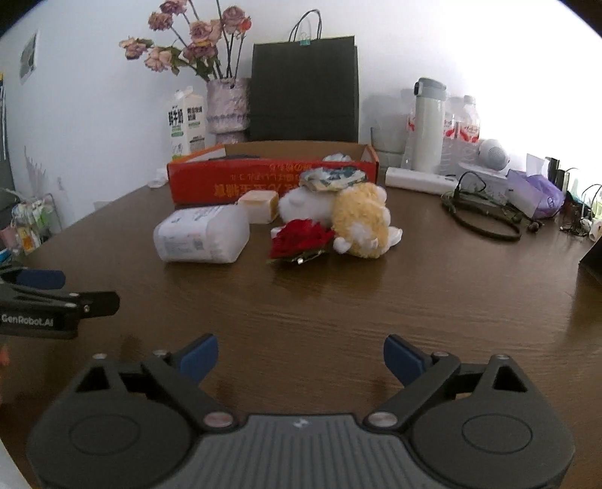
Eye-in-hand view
Question: The white plush seen at x=305, y=205 is how far from the camera? Answer in a sentence.
Answer: Measured from the camera, the white plush seen at x=305, y=205 is 11.7 inches away.

Question: The spot at pixel x=100, y=242 is how far from the camera? Answer in a sentence.
Answer: Measured from the camera, the spot at pixel x=100, y=242 is 13.0 inches away.

Question: The spot at pixel x=437, y=346 is how far from the camera? Answer in a sentence.
Answer: Measured from the camera, the spot at pixel x=437, y=346 is 6.9 inches away.

Question: The spot at pixel x=169, y=227 is how far from the camera? Answer in a sentence.
Answer: Measured from the camera, the spot at pixel x=169, y=227 is 9.7 inches away.

